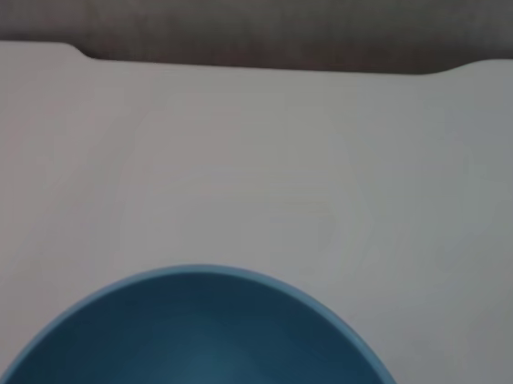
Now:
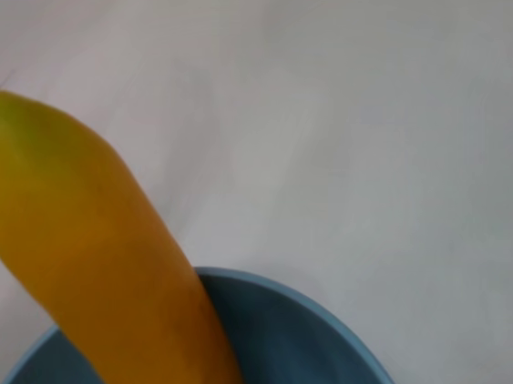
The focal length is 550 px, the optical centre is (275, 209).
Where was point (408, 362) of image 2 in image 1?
out of view
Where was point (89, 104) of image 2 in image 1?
out of view
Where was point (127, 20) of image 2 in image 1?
out of view
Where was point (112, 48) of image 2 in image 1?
out of view
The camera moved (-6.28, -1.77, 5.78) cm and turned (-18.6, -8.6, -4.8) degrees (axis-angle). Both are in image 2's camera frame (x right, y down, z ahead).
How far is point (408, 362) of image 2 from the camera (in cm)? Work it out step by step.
Match in image 1: out of view, so can't triangulate
Depth: about 22.8 cm
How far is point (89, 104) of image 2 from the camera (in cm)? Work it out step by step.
Match in image 1: out of view, so can't triangulate
Depth: about 32.7 cm
